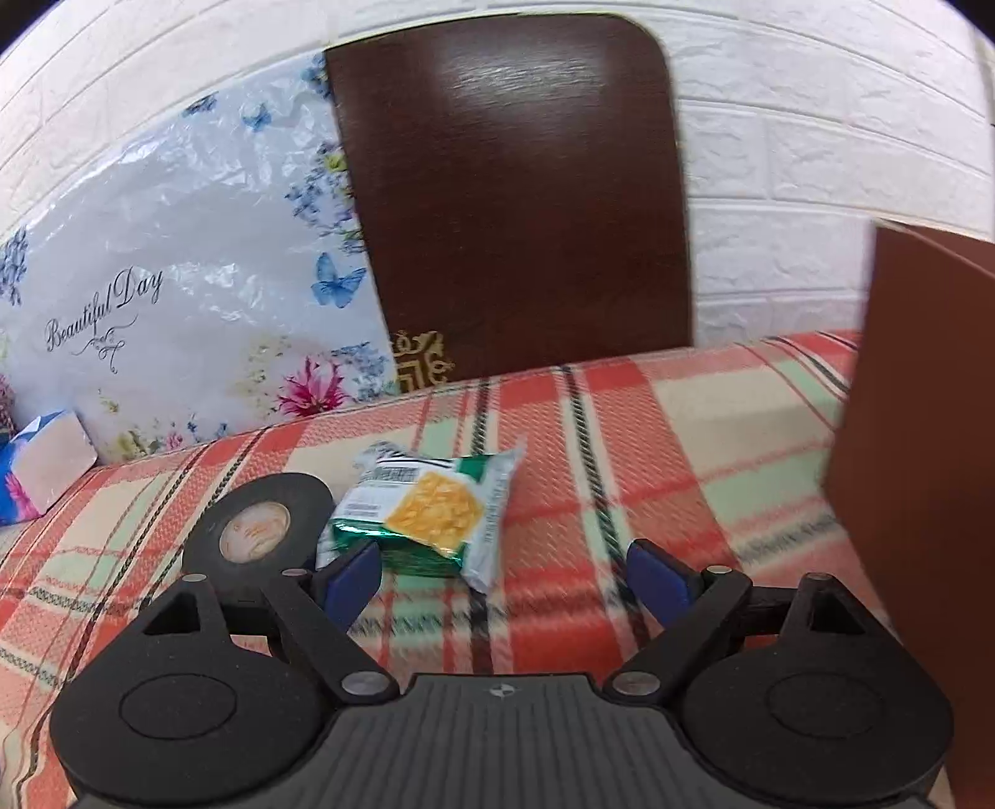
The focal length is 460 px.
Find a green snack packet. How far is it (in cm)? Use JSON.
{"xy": [433, 515], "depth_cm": 15.1}
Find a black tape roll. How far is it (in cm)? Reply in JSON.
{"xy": [264, 529], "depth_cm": 16.8}
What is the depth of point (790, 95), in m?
0.224
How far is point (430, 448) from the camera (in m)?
0.222
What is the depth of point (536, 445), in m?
0.210
